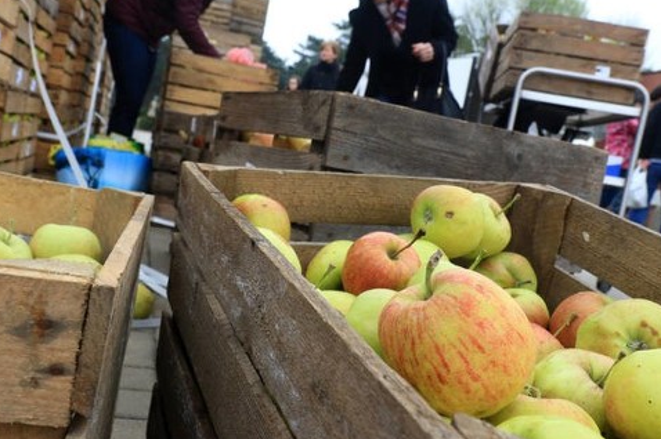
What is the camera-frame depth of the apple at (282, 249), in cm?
55.7
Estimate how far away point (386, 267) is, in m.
0.525
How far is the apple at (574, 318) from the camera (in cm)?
53.8
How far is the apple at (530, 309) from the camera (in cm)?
56.7
